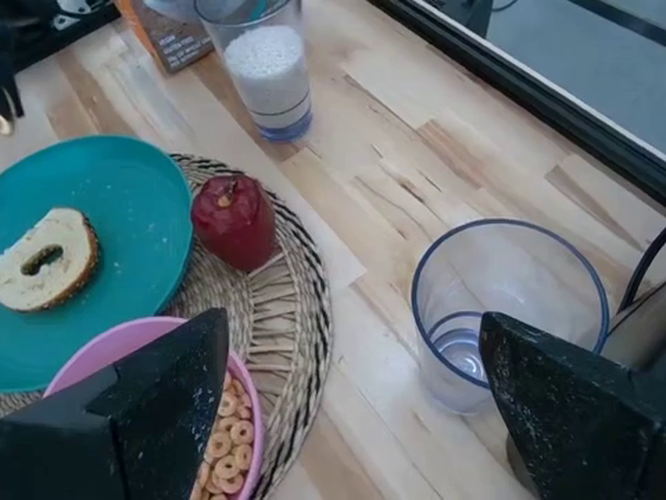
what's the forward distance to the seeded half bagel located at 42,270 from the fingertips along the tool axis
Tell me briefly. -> 26.7 cm ahead.
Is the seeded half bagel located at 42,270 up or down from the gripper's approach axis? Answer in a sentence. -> In gripper coordinates, the vertical direction toward the seeded half bagel located at 42,270 is down.
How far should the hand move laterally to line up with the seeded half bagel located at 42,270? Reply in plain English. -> 25.4 cm left to line up with the seeded half bagel located at 42,270.
